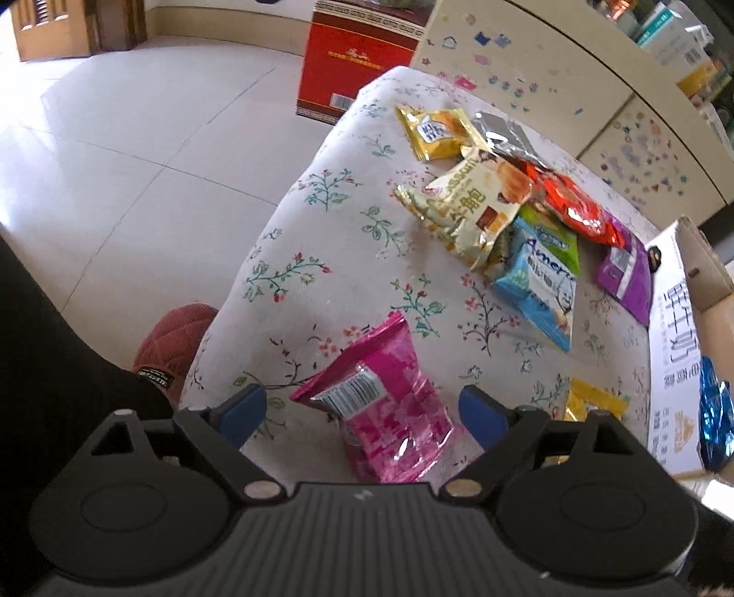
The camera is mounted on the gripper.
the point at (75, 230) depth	447 millimeters
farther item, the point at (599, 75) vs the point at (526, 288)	The point at (599, 75)
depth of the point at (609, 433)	72 millimeters
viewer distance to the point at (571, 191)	260 millimeters
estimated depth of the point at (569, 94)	313 millimeters
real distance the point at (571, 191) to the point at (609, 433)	267 millimeters
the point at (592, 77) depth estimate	276 millimeters
